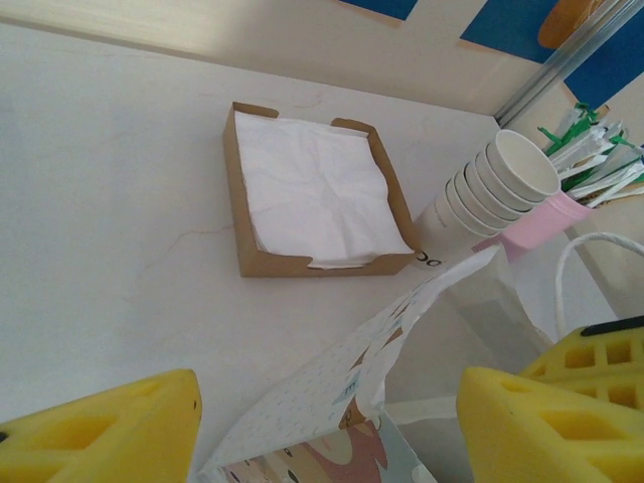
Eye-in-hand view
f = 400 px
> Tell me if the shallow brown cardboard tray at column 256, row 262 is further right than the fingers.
No
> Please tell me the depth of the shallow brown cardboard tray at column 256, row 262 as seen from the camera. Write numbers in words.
Thirty-nine centimetres
